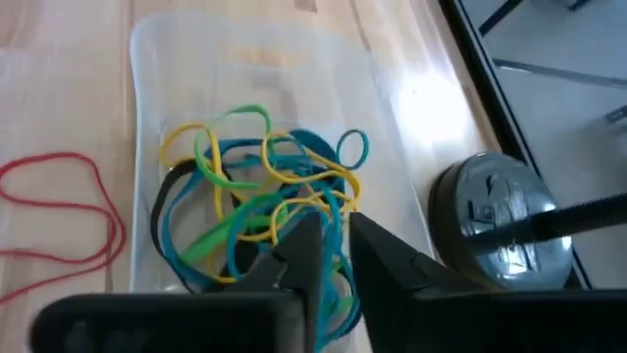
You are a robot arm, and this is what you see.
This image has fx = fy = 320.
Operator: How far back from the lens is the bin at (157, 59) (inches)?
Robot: The camera is 9.3 in from the bin at (157, 59).
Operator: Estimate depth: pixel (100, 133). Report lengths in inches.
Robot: It's roughly 7.9 in from the lens.
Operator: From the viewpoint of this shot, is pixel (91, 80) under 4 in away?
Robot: No.
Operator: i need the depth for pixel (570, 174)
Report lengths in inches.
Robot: Approximately 74.6 in.
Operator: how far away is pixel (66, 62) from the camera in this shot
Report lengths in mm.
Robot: I'd say 211 mm.
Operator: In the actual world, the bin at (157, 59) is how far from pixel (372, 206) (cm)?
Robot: It comes to 19.9 cm.
